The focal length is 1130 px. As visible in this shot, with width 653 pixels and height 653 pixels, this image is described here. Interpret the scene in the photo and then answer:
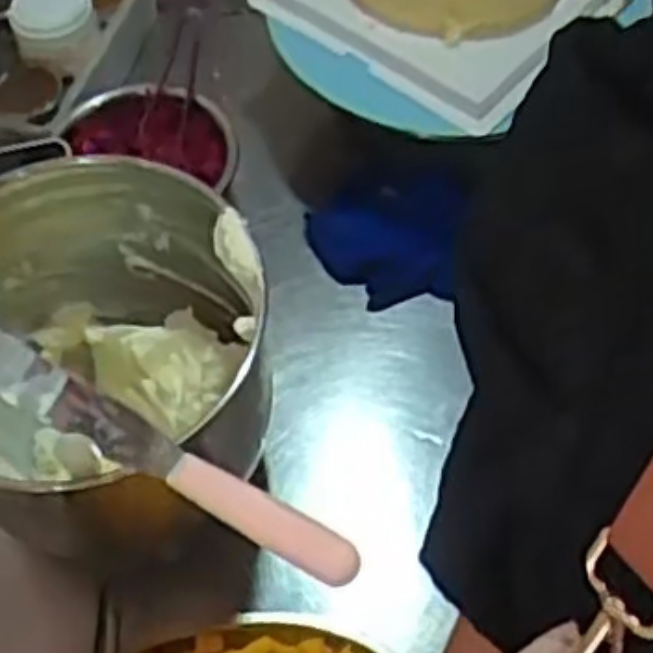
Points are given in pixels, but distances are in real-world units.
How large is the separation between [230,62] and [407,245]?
0.293m

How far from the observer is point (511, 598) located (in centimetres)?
34.9

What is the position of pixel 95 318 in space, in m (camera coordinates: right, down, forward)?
(-0.175, -0.006, 0.846)

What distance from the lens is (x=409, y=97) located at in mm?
844

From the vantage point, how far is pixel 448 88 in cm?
84.7

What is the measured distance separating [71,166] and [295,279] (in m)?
0.256

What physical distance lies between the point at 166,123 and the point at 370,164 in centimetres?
18.0

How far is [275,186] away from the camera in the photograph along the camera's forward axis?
98.0 cm

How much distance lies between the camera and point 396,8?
2.744ft

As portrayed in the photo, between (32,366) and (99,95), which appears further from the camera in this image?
(99,95)

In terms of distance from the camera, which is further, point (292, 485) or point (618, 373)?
point (292, 485)

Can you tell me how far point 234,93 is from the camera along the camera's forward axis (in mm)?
1033

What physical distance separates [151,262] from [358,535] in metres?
0.248

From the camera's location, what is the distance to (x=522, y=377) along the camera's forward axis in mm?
296

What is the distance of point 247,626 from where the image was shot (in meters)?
0.749

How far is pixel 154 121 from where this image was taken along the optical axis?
0.941m

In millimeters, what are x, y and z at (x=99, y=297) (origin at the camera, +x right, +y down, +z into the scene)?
(-172, -22, 845)

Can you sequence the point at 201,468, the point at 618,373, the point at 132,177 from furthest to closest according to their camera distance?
the point at 132,177
the point at 201,468
the point at 618,373

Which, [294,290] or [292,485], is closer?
[292,485]

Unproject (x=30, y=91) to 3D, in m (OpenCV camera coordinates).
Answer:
(-0.251, -0.199, 0.943)

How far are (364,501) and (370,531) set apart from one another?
2.2 cm

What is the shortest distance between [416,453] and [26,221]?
0.328 meters

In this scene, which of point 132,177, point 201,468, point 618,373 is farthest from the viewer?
point 132,177
